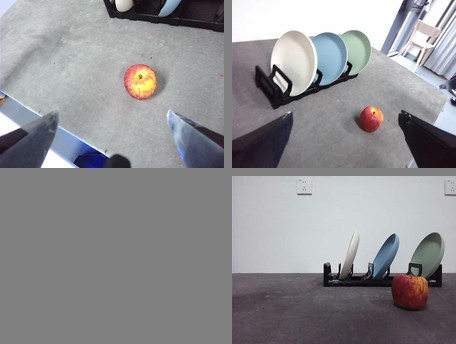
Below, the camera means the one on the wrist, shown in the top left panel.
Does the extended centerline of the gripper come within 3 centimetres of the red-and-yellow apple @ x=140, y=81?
no
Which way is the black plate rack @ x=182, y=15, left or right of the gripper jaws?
right
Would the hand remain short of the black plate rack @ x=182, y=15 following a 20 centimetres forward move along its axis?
yes
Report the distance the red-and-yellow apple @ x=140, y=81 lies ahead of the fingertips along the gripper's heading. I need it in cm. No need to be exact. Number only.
18
